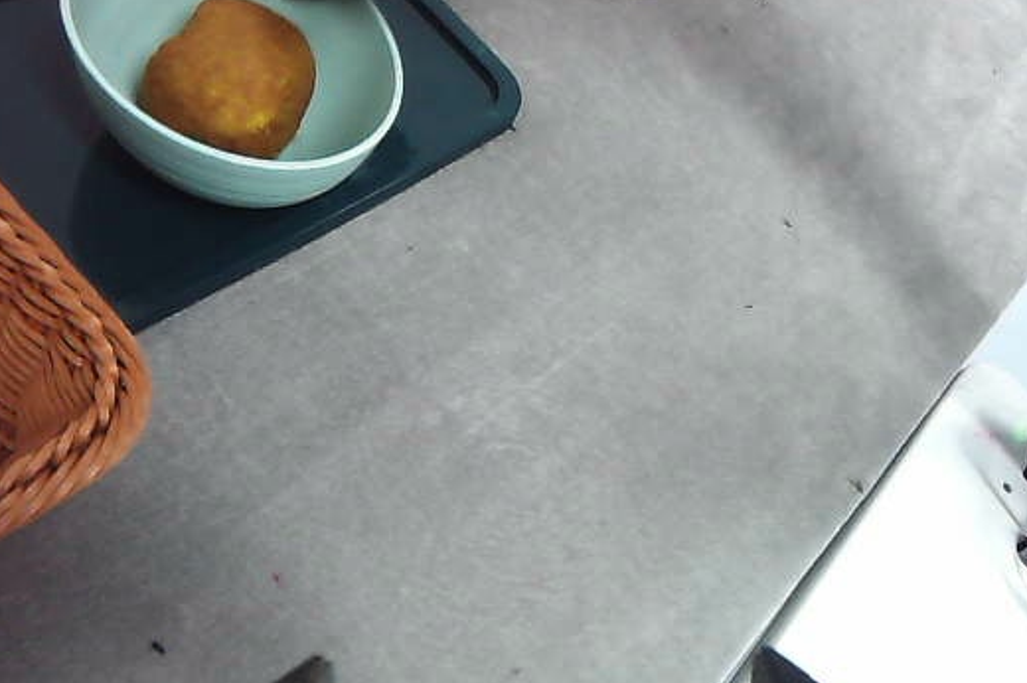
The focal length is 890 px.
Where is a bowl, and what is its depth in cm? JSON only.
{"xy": [117, 26], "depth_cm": 34.7}
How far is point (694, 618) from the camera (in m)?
0.372
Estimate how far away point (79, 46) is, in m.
0.299
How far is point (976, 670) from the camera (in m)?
0.415
